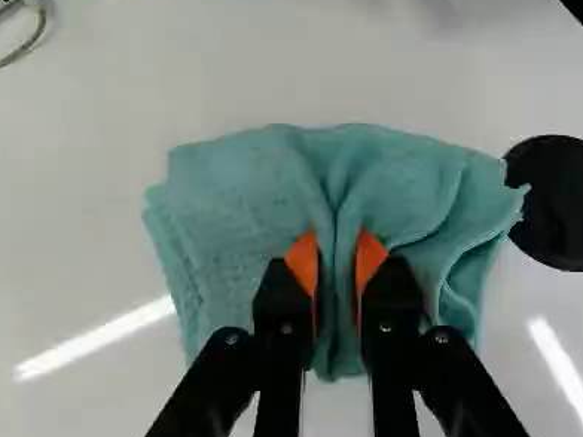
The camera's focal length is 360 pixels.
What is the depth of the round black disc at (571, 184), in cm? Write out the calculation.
True size ≈ 8.8 cm
Edge pixels: (568, 136), (578, 271)
Size in the image = √((578 - 568)² + (271 - 136)²) = 135 px
Distance = focal length × true size / size in the image = 360 × 8.8 / 135 = 23.5 cm
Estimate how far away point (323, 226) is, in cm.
18.8
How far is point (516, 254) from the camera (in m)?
0.214
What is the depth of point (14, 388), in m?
0.200
